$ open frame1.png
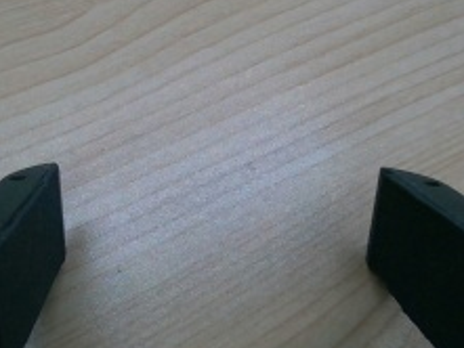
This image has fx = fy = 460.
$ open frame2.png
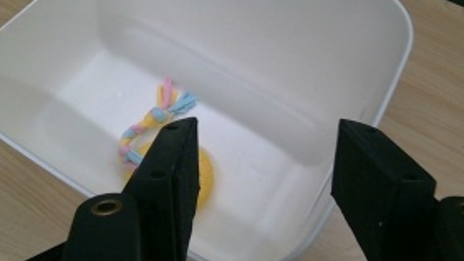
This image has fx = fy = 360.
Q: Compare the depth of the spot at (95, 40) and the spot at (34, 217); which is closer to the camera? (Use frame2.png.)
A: the spot at (34, 217)
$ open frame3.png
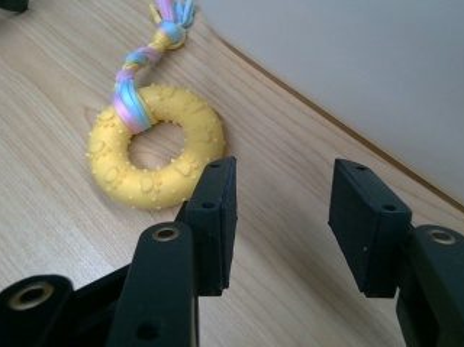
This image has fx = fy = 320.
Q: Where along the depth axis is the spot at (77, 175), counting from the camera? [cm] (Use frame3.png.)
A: 17.8 centimeters.
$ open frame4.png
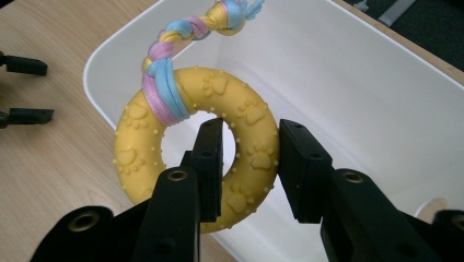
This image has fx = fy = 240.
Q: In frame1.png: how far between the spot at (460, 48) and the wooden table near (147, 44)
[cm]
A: That's roughly 9.4 centimeters.
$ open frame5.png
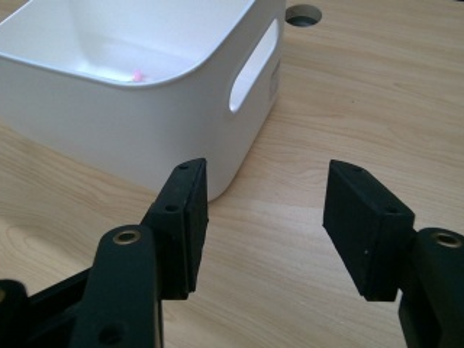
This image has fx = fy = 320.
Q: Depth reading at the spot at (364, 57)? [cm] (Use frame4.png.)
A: Close to 19.8 centimeters.
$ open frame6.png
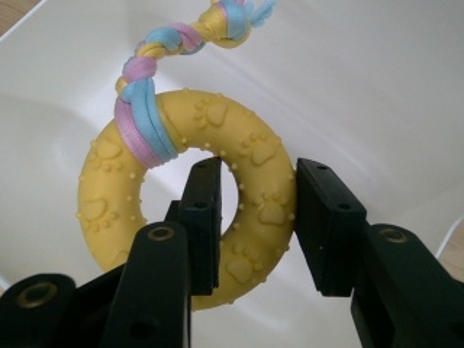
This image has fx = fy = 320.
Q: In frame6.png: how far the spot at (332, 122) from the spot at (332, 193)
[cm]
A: Roughly 17.3 centimeters in a straight line.
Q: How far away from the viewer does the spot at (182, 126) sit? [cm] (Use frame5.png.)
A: Looks like 17.6 centimeters.
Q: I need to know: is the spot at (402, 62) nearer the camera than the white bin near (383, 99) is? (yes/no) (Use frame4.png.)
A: Yes.
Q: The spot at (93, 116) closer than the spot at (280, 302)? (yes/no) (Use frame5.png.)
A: Yes.
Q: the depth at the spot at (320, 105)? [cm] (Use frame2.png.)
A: Maybe 30.8 centimeters.
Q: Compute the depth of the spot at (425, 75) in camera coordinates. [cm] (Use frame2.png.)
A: Somewhere near 35.9 centimeters.
